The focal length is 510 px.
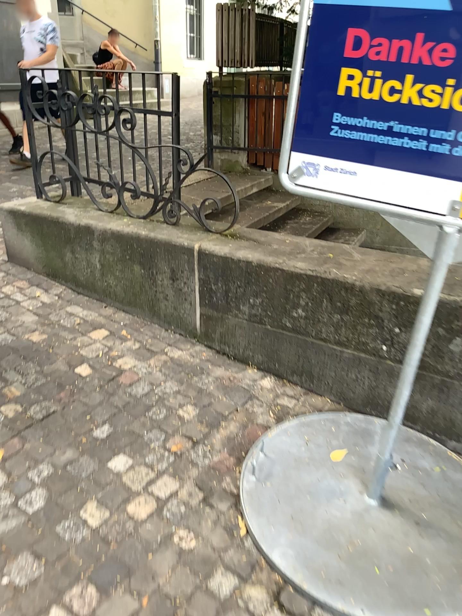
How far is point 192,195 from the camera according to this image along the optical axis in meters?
4.49

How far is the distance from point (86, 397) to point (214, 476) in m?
0.72

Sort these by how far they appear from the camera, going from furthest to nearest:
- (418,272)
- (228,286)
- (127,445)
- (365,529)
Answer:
(228,286) > (418,272) > (127,445) > (365,529)

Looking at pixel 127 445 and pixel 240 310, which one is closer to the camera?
pixel 127 445

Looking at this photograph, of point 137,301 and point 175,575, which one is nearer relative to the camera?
point 175,575

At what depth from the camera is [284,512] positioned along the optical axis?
1.73 meters

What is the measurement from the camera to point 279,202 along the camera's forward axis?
4816mm

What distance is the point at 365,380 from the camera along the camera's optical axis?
227 centimetres

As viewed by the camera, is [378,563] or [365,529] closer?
[378,563]

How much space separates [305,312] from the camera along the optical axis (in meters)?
2.32

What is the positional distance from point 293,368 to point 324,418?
1.06 feet

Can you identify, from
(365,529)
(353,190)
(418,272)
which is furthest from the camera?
(418,272)

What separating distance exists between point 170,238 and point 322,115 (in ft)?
4.39

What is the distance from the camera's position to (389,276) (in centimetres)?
215

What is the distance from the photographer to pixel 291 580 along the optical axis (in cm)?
152

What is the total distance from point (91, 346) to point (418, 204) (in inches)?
71.2

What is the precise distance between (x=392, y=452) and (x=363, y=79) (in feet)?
4.53

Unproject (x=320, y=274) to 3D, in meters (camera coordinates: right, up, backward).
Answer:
(0.39, 0.12, -2.24)

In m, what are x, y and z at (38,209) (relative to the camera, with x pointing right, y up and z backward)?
(-1.20, 0.58, -3.22)

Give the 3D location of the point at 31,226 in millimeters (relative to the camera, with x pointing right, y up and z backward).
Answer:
(-1274, 481, -3283)

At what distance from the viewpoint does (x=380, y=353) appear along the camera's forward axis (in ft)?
7.18

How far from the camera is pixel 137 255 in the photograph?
278cm

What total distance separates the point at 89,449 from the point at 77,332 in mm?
917
